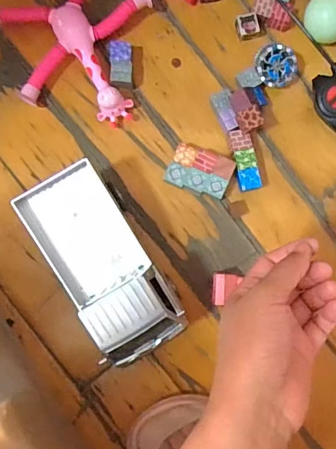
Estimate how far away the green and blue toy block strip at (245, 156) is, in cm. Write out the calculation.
Opposite edges: (238, 129), (252, 190)
Real size: about 6.5 cm
Apparent size = sqrt((252 - 238)^2 + (190 - 129)^2) = 63 px
Focal length: about 470 px
Distance from the camera = focal length * real size / apparent size = 470 * 6.5 / 63 = 48.5 cm
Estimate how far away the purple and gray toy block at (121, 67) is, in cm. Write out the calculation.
Opposite edges: (119, 40), (121, 85)
Real size: about 4.7 cm
Apparent size = sqrt((121 - 119)^2 + (85 - 40)^2) = 45 px
Distance from the camera = focal length * real size / apparent size = 470 * 4.7 / 45 = 49.1 cm
